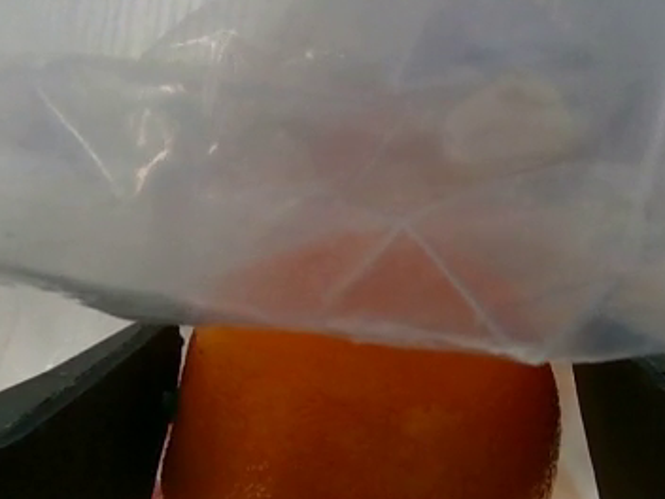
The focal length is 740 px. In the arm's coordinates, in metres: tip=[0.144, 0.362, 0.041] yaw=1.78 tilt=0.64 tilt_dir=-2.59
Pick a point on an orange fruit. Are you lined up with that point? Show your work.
Orange fruit: pixel (358, 490)
Going straight down, the gripper lands at: (374, 327)
Error right in the image ~ 0.007 m (as if seen from straight overhead; perspective puts the point's pixel left of the landing spot)
Error up in the image ~ -0.009 m
Image right, in the arm's axes = (cos(yaw), sin(yaw)) = (cos(1.78), sin(1.78)) = (-0.208, 0.978)
Image up, in the arm's axes = (-sin(yaw), cos(yaw)) = (-0.978, -0.208)
Move = error right * image right + error up * image up = 0.007 * (-0.208, 0.978) + (-0.009) * (-0.978, -0.208) = (0.007, 0.009) m
Target = tip + move = (0.144, 0.362) + (0.007, 0.009) = (0.151, 0.371) m
Distance to move = sqrt(0.007**2 + 0.009**2) = 0.011 m
Lined up (within 0.02 m)? 0.011 < 0.02, so yes
